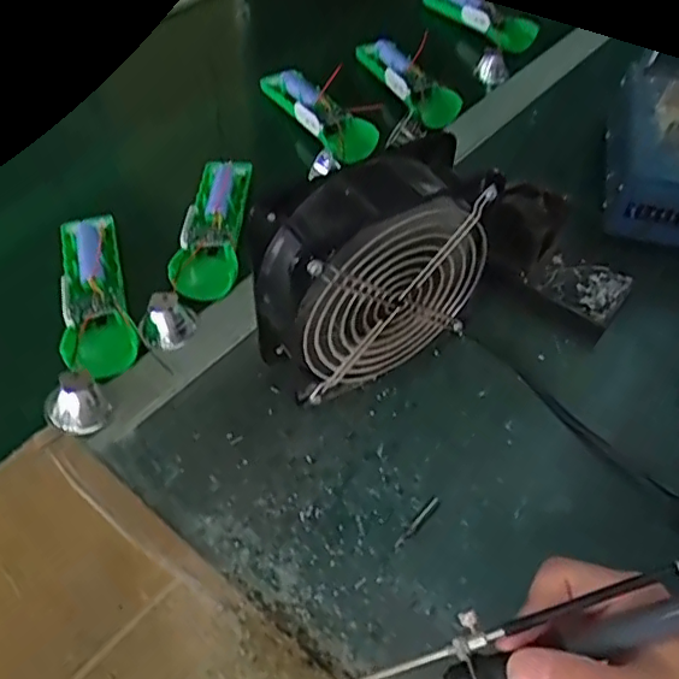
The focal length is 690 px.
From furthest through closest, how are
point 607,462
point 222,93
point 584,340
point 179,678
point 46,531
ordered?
point 222,93
point 584,340
point 607,462
point 46,531
point 179,678

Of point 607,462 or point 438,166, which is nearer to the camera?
point 438,166

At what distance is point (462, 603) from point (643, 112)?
12.34 inches

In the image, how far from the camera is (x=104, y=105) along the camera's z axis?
938 mm

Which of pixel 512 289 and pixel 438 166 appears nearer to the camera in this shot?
pixel 438 166

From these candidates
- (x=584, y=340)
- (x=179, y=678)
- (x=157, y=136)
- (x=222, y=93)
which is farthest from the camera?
(x=157, y=136)

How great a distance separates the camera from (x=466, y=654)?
287mm

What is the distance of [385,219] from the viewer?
35.1 cm

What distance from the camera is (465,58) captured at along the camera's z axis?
581 mm

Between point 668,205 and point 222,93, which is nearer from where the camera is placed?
point 668,205

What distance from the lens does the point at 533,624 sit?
0.940 feet

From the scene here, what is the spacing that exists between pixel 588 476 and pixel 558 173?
0.811 feet

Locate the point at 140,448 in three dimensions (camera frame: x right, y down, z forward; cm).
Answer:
(-12.3, 6.7, 42.4)

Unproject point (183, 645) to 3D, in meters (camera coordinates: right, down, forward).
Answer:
(-0.081, 0.159, 0.355)

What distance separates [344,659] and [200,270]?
10.85 inches

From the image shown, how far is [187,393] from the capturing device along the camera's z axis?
447mm

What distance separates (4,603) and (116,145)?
0.732 meters

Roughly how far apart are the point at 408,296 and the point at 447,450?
0.103 m

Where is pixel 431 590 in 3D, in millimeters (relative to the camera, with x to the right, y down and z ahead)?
(52, 141, 386)

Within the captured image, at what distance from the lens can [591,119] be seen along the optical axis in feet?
1.620

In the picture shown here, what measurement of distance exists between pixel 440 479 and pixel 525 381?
9.5 cm

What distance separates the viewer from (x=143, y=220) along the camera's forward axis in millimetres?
974

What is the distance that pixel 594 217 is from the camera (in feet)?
1.659
